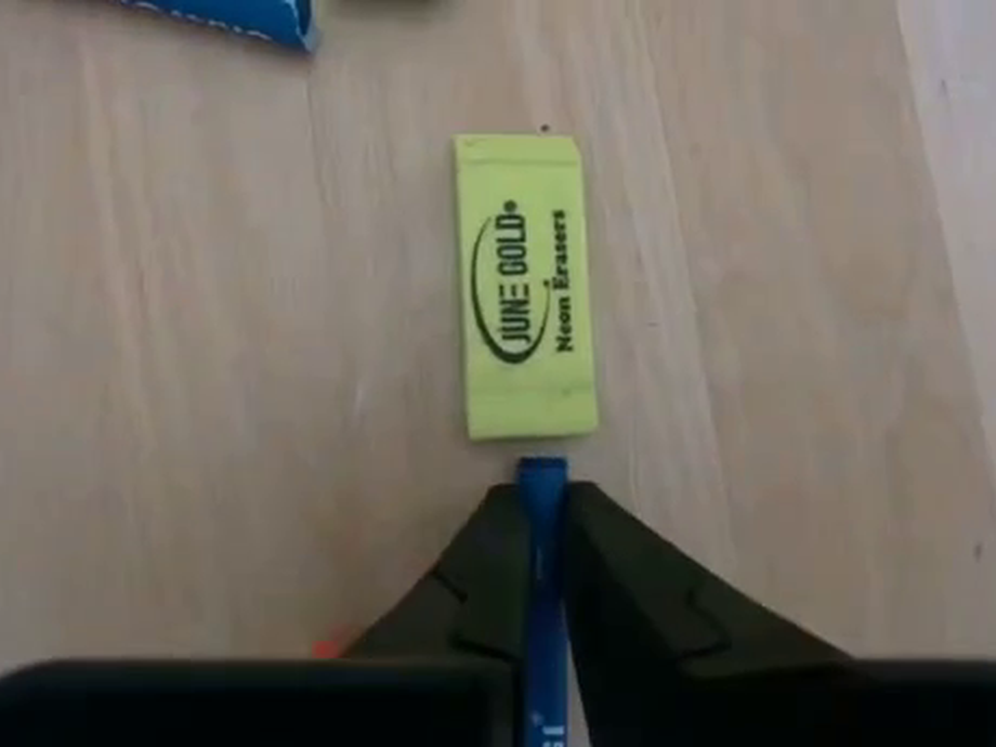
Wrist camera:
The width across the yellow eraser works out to 1.7 centimetres.
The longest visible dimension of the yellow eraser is 4.0 centimetres.
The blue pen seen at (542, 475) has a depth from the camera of 9.0 centimetres.
